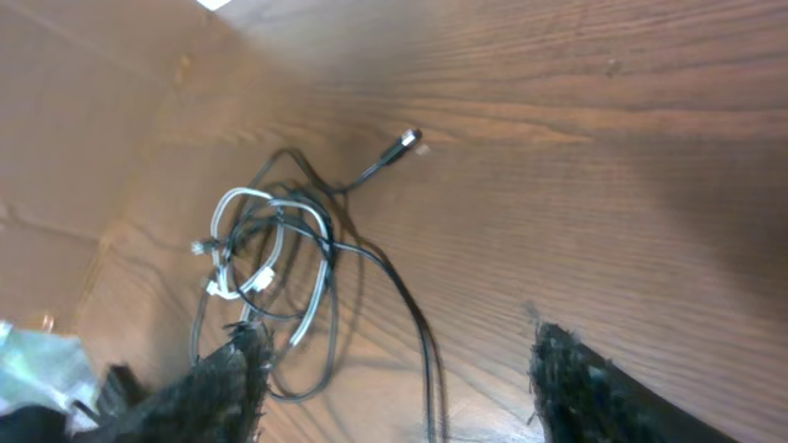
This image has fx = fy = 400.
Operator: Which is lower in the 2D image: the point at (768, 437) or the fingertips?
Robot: The point at (768, 437).
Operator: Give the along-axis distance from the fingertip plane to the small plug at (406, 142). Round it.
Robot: 28 centimeters forward.
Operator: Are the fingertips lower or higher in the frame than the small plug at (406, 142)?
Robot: Lower.
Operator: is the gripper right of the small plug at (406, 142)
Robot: No
